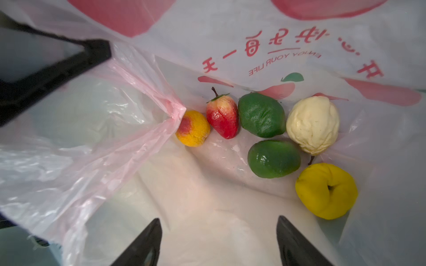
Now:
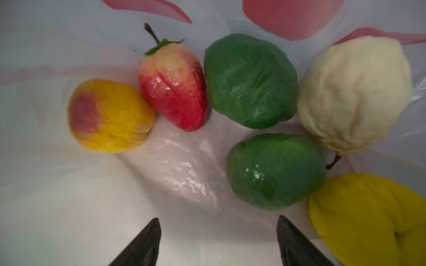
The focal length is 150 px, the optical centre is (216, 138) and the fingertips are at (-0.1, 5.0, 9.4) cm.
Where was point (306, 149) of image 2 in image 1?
[287, 146]
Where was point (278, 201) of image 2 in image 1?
[273, 170]
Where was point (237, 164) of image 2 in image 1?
[252, 153]
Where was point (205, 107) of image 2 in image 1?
[237, 126]
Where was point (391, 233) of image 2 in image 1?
[326, 186]
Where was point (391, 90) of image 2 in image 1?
[323, 121]
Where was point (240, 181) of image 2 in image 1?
[254, 161]
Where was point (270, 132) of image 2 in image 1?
[271, 139]
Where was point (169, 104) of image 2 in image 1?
[220, 123]
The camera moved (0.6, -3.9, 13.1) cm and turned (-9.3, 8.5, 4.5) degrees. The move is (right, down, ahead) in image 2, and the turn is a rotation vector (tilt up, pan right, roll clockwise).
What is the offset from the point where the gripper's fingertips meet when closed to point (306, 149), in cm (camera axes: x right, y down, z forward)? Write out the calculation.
Same point in image 1: (287, 146)
Lens distortion: small
Corrected for the turn = (287, 146) rotated by (9.3, -8.5, -4.5) degrees = (261, 117)
Shift in x = 261 - 306 = -45 px
Pixels from centre = 261 - 216 = 45 px
Depth = (focal length × move right - pixels from centre × move ahead) / shift = (150 × 0.6 - 45 × 13.1) / (-45) = (90 - 589.5) / (-45) = -499.5 / (-45) = 11.1 cm
Right of the camera = (x - centre x) × depth / focal length = (306 - 216) × 11.1 / 150 = 6.7 cm
Down from the camera = (y - centre y) × depth / focal length = (149 - 138) × 11.1 / 150 = 0.8 cm
From the fingertips = (right, down, depth) - fingertips = (6.7, 0.8, 11.1) - (-0.1, 5.0, 9.4) = (6.8, -4.2, 1.7) cm
Is that point where the fingertips would close? no
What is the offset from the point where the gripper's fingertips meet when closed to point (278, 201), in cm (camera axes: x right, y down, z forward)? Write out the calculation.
Same point in image 1: (273, 170)
Lens distortion: small
Corrected for the turn = (273, 170) rotated by (9.3, -8.5, -4.5) degrees = (249, 141)
Shift in y = 141 - 201 = -60 px
Pixels from centre = 141 - 138 = 3 px
Depth = (focal length × move down - pixels from centre × move ahead) / shift = (150 × (-3.9) - 3 × 13.1) / (-60) = (-585 - 39.3) / (-60) = -624.3 / (-60) = 10.4 cm
Right of the camera ≈ 4.3 cm
Down from the camera ≈ 4.1 cm
From the fingertips = (right, down, depth) - fingertips = (4.3, 4.1, 10.4) - (-0.1, 5.0, 9.4) = (4.4, -0.9, 1.0) cm
Is that point where the fingertips would close? maybe
